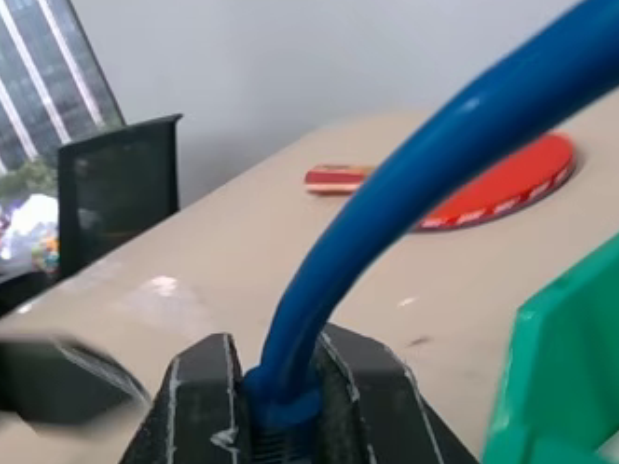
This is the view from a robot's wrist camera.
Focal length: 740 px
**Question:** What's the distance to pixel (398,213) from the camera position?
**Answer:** 6 centimeters.

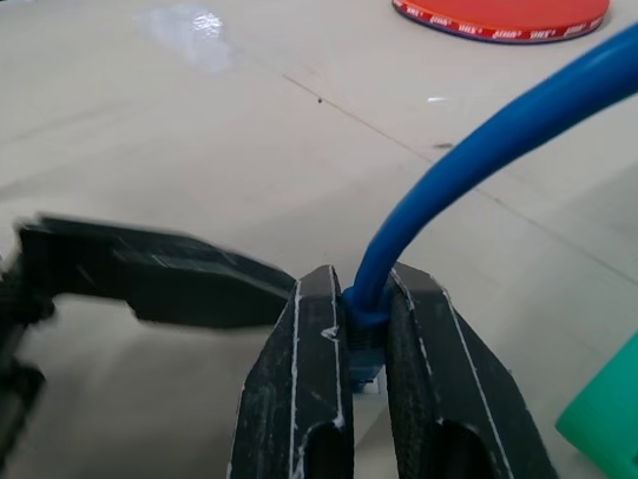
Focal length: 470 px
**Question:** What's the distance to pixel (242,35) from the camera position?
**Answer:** 35 centimeters.

